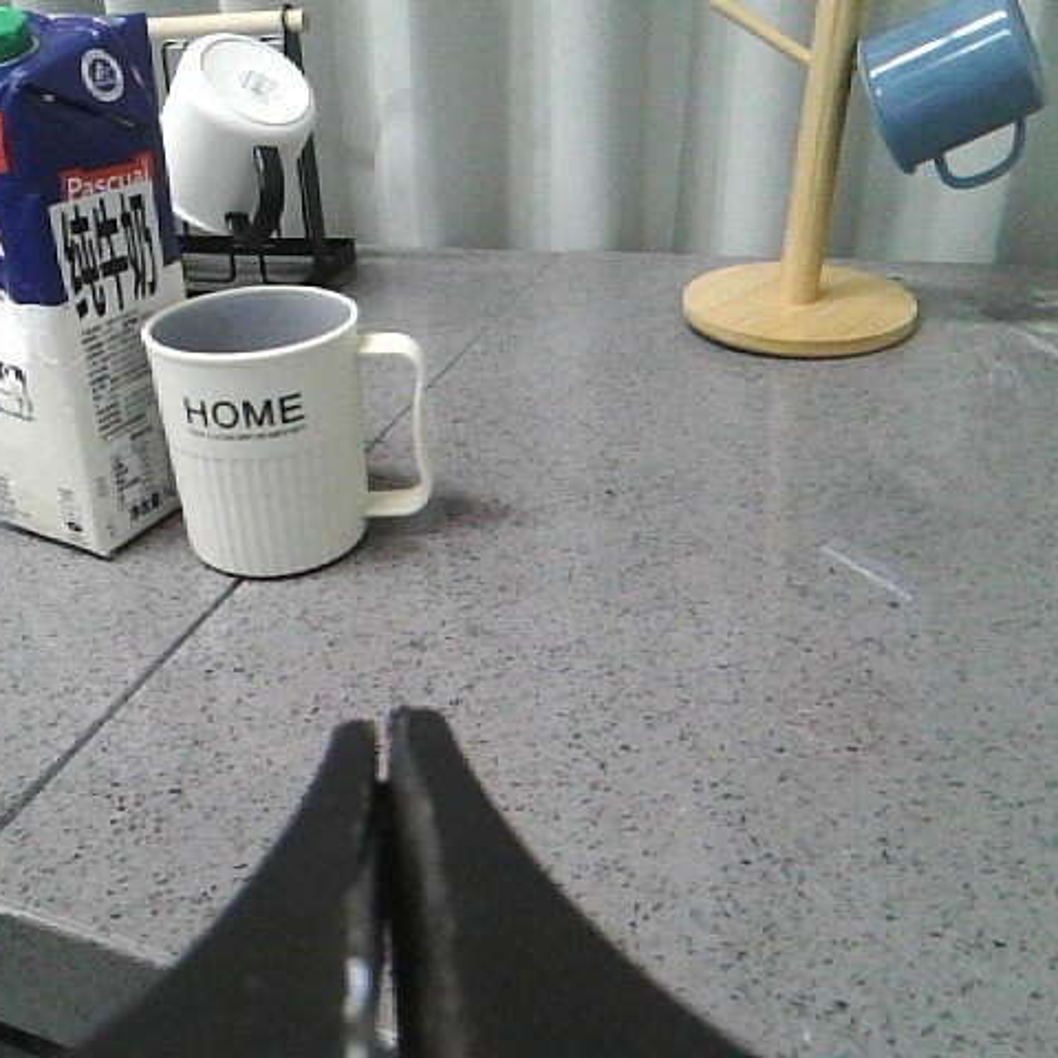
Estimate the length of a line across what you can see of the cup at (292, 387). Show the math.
Actual span ≈ 11.4 cm
Opposite edges: (270, 287), (330, 560)
Span in pixels = √((330 - 270)² + (560 - 287)²) = 280 px
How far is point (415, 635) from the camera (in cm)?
39.5
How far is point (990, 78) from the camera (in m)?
0.517
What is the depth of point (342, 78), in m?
0.800
